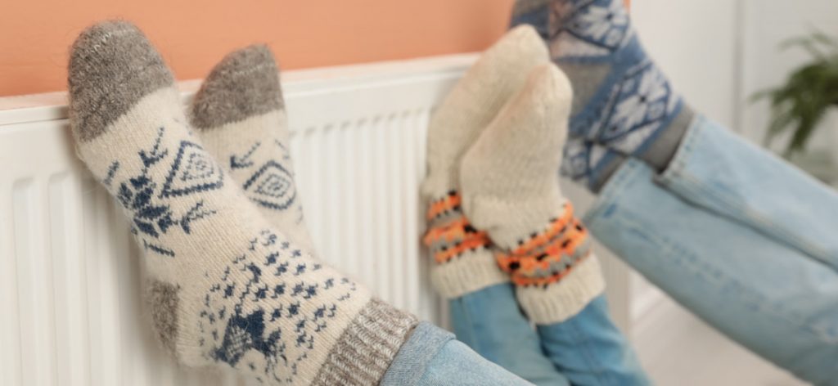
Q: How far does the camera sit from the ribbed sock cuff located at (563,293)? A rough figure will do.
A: About 1.26 m.
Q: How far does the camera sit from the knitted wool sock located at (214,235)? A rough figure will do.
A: About 1.00 m.
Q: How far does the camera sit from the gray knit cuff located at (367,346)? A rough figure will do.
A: About 0.98 m.
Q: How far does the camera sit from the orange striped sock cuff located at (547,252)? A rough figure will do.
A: About 1.25 m.
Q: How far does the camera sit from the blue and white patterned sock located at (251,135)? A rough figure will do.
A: About 1.08 m.
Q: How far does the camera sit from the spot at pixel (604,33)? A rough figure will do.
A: About 1.33 m.
